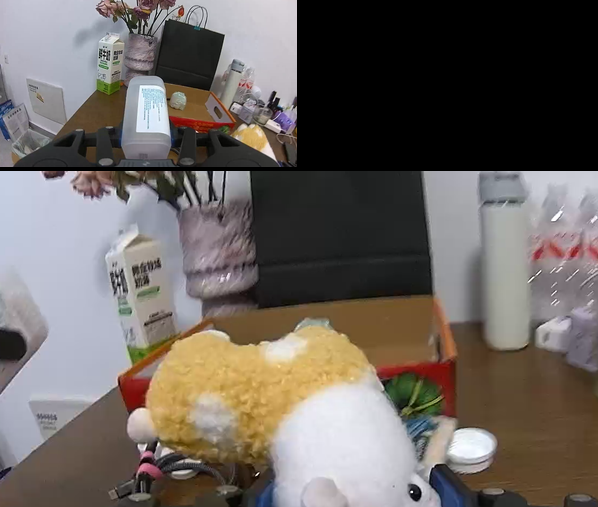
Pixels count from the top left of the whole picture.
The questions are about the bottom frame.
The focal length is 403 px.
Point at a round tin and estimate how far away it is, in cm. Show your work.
Position in the image: (472, 445)
Opposite edges: (449, 444), (494, 459)
Span in pixels = √((494 - 449)² + (459 - 444)²) = 47 px
Real span ≈ 3.6 cm
Distance = focal length · real span / span in pixels = 403 · 3.6 / 47 = 30.9 cm
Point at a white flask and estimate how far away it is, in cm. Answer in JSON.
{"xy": [505, 263], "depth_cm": 45.9}
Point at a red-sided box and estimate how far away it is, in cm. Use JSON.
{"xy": [424, 377], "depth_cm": 30.9}
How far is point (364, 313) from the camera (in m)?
0.52
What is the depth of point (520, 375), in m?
0.43
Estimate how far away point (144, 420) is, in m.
0.14
